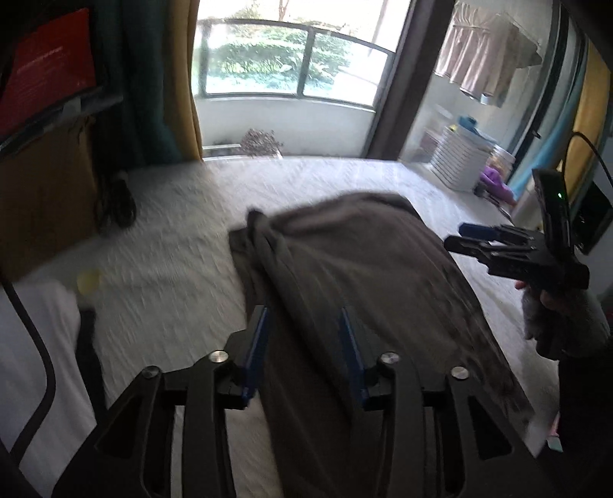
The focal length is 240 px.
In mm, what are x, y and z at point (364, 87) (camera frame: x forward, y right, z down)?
(1701, 538, -1496)

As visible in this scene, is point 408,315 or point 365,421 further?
point 408,315

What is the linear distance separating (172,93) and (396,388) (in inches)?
12.73

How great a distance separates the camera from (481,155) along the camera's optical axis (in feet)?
1.206

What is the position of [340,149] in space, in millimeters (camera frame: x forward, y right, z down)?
(1959, 314, -929)

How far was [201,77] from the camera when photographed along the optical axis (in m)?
1.193

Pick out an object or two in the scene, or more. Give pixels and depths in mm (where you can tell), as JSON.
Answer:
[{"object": "brown-grey garment", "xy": [363, 268], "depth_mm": 215}, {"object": "white quilted mattress", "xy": [173, 244], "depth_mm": 209}, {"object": "cardboard box", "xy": [46, 191]}, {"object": "red screen", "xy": [49, 84]}]

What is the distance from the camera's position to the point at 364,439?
0.113m

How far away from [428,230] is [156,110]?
1.205ft

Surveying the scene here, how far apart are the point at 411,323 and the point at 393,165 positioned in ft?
1.193

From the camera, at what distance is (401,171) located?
0.430 meters

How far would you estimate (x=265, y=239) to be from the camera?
0.640 feet

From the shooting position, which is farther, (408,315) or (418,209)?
(418,209)

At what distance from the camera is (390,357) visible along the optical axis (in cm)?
7.7

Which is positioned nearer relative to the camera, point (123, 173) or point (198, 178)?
point (123, 173)

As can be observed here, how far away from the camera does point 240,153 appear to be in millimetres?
1508

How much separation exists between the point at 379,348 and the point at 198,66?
184.3 centimetres

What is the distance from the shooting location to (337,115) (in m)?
1.689
